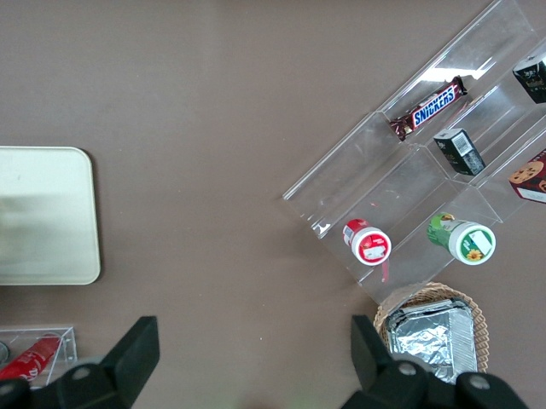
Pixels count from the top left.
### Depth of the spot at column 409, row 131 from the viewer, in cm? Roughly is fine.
55 centimetres

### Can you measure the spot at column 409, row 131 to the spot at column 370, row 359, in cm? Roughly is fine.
50 centimetres

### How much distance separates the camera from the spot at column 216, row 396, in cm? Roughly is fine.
68 centimetres

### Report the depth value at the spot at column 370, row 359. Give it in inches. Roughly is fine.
4 inches

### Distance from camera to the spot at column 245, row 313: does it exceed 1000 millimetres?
No

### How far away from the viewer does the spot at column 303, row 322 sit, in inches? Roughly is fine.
26 inches

